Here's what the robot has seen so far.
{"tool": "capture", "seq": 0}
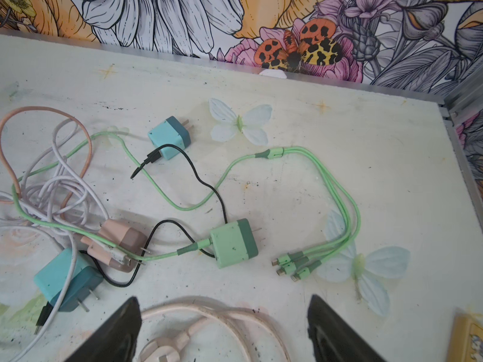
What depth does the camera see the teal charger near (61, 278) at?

Maybe 0.179 m.

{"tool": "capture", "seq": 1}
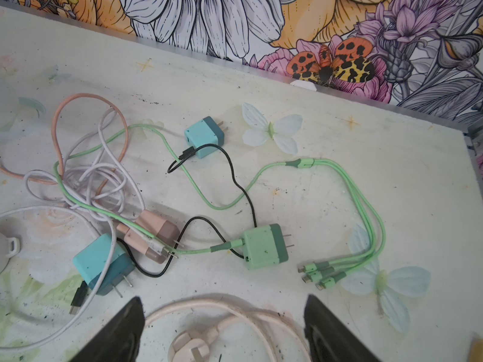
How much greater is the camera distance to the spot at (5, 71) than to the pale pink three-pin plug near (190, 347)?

Something like 0.139 m.

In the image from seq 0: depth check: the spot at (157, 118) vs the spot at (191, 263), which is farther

The spot at (157, 118) is the more distant one.

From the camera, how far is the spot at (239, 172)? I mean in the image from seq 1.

Close to 0.294 m.

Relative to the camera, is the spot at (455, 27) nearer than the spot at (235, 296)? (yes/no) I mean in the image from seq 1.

no

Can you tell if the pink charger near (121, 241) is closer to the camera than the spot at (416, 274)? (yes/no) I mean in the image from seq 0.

yes

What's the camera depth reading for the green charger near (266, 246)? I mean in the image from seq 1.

I'd say 0.224 m.

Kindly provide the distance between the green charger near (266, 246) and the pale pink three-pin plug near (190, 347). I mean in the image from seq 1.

Around 0.115 m, point to point.

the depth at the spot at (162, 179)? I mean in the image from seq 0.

The depth is 0.269 m.

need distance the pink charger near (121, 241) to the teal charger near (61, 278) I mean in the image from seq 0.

My estimate is 0.062 m.

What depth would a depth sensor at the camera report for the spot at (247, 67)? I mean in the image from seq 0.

It's 0.411 m away.

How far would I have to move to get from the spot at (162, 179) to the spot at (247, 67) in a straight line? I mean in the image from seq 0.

It comes to 0.277 m.

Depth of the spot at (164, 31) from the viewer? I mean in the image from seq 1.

Estimated at 0.409 m.

